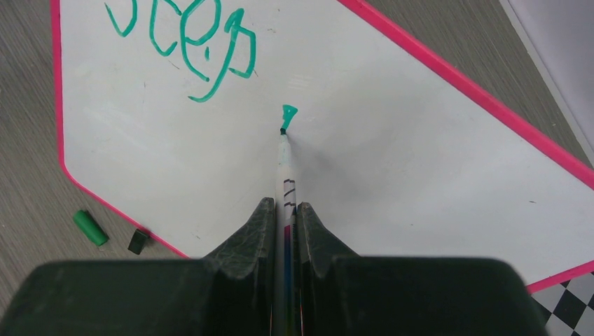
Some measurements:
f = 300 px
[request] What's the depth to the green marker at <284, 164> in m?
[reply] 0.157 m or so.
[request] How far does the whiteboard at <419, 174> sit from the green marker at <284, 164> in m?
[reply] About 0.079 m apart.
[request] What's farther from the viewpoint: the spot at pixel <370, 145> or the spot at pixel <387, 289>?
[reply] The spot at pixel <370, 145> is more distant.
